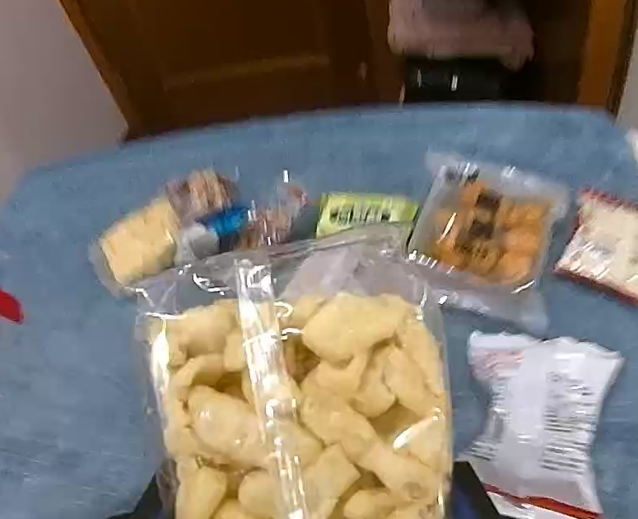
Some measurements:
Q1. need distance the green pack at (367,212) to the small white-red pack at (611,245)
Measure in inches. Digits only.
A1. 7.1

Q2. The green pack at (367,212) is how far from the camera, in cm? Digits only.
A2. 36.8

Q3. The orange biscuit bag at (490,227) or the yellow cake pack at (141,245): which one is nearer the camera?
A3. orange biscuit bag

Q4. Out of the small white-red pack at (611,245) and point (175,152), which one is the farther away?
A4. point (175,152)

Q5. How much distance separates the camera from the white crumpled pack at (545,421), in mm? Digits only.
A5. 224

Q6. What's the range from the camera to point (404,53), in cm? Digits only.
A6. 94.9

